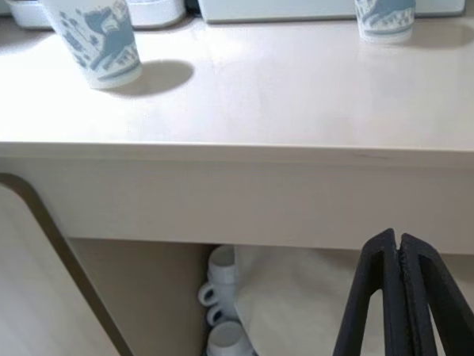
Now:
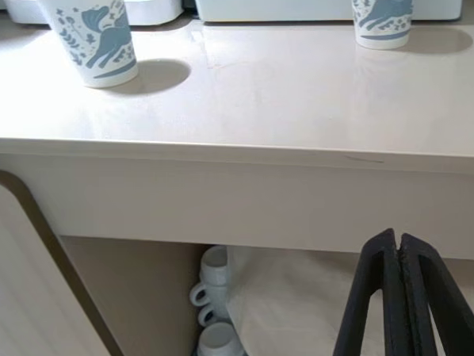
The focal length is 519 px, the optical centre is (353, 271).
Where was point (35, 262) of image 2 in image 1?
[43, 264]
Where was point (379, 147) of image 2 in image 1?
[384, 144]
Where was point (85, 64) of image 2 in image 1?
[89, 66]
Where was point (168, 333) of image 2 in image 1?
[177, 333]
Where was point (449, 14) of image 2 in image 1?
[452, 7]
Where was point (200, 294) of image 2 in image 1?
[209, 294]
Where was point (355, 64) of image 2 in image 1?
[359, 60]
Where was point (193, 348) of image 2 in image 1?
[203, 347]
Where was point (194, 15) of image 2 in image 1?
[197, 14]
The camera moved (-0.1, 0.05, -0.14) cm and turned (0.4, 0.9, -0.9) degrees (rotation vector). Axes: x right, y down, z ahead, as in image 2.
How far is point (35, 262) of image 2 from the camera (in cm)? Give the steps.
In image 1: (43, 264)
Lens distortion: small
Without the rotation = (43, 264) rotated by (-0.4, -0.9, 0.9) degrees = (32, 263)
Parallax in x = 32 − 35 = -3 px, too small to triangulate
Depth ≈ 48.2 cm
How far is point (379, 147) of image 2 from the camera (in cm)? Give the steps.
In image 1: (384, 144)
Lens distortion: small
Without the rotation = (384, 144) rotated by (-0.4, -0.9, 0.9) degrees = (378, 148)
Parallax in x = 378 − 379 = -1 px, too small to triangulate
Depth ≈ 36.8 cm
